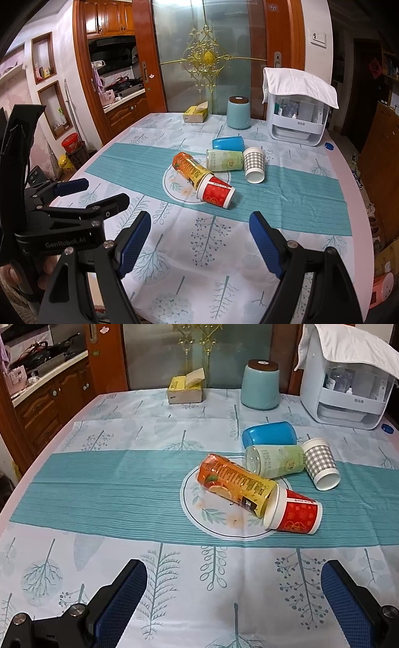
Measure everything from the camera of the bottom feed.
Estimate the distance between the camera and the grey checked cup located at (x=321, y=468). 377 millimeters
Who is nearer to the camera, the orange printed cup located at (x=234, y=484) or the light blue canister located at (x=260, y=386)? the orange printed cup
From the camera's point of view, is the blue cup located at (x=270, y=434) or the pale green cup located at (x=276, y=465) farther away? the blue cup
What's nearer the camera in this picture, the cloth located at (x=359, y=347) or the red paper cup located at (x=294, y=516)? the red paper cup
